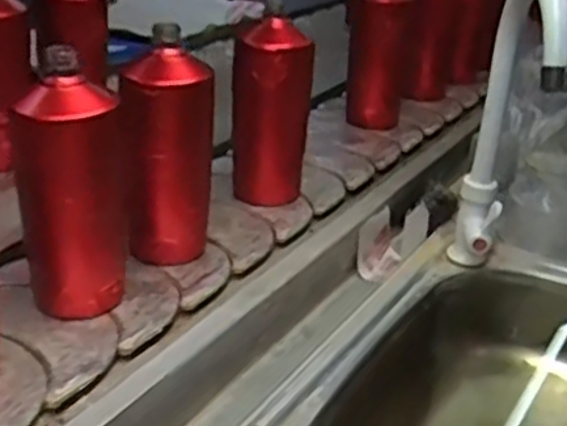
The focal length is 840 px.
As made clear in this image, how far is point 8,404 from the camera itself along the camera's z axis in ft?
1.94

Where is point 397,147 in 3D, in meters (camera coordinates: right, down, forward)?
(0.145, -0.083, 1.058)

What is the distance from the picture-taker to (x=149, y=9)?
1.64 metres

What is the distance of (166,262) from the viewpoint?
0.78m

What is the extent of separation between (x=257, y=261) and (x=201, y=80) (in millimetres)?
179

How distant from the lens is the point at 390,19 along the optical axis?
3.532 ft

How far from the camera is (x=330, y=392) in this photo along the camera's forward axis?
0.66m

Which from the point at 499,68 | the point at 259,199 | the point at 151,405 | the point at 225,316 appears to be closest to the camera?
the point at 151,405

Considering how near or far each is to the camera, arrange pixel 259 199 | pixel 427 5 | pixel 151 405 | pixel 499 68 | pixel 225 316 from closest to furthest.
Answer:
pixel 151 405 → pixel 225 316 → pixel 499 68 → pixel 259 199 → pixel 427 5

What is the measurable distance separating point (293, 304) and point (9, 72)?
400 mm

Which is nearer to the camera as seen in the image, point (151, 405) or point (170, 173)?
point (151, 405)

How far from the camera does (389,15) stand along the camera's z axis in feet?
3.54

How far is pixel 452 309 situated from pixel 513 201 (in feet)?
0.44

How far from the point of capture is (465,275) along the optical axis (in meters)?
0.86

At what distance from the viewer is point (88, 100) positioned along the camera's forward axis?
63.1 cm

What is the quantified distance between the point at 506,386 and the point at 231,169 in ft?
1.20

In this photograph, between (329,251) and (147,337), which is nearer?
(147,337)

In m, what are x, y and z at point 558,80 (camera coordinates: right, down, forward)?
(0.208, -0.100, 0.623)

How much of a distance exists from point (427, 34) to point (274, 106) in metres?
0.39

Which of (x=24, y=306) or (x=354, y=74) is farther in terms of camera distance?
(x=354, y=74)

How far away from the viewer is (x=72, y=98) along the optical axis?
0.63 metres

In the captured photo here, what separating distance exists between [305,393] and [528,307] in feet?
1.06

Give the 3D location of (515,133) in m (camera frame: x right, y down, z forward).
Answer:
(0.276, -0.095, 0.986)
